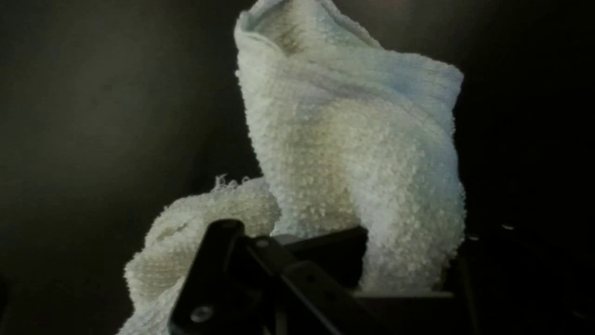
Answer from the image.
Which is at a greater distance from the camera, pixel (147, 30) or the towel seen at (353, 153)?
Pixel (147, 30)
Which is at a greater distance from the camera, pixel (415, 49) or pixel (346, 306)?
Pixel (415, 49)
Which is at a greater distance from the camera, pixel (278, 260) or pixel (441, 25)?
Pixel (441, 25)
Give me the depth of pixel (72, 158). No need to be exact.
~20 cm
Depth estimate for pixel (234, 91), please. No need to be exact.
~18 cm
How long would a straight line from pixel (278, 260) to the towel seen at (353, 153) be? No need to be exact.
~5 cm
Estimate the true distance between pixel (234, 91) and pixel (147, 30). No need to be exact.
~6 cm
